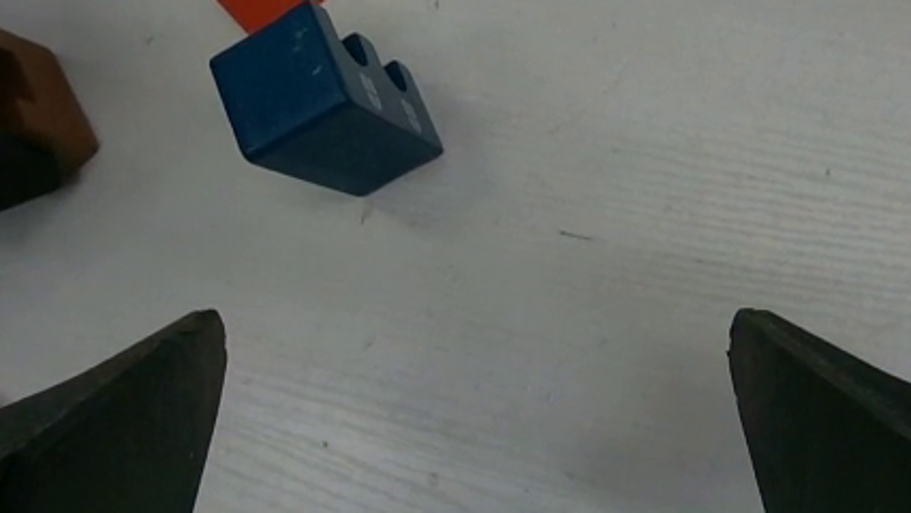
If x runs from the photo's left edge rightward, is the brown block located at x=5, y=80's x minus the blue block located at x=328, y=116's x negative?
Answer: Yes
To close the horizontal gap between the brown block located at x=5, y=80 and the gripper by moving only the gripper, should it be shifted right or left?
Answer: Left
